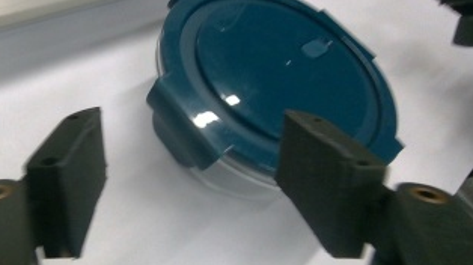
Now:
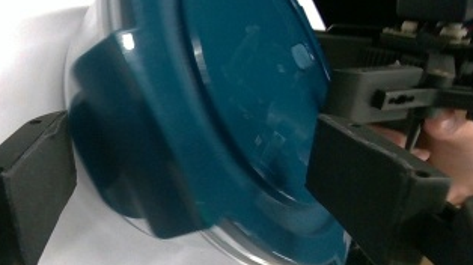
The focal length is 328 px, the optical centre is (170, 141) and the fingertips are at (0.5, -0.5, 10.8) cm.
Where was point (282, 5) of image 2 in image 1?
[296, 19]
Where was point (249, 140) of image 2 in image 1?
[265, 121]
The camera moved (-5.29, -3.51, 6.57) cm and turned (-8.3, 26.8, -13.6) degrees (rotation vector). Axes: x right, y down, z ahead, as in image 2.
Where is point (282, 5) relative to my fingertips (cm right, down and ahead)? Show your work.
Match in image 1: (296, 19)
Lens distortion: small
Without the rotation = (296, 19) rotated by (8.3, -26.8, 13.6) degrees = (170, -11)
Parallax in x = 170 - 282 = -112 px
Pixels from centre = 170 - 170 = 0 px
Depth = (focal length * move right - pixels from centre * move ahead) / parallax = (328 * (-5.29) - 0 * 6.57) / (-112) = (-1735.12 - 0) / (-112) = -1735.12 / (-112) = 15.5 cm
Right of the camera = (x - centre x) * depth / focal length = (282 - 170) * 15.5 / 328 = 5.3 cm
Down from the camera = (y - centre y) * depth / focal length = (5 - 141) * 15.5 / 328 = -6.4 cm
Offset = (right, down, depth) - fingertips = (5.3, -6.4, 15.5) - (0.5, -0.5, 10.8) = (4.8, -5.9, 4.7) cm
Would the fingertips close on that exact spot? no
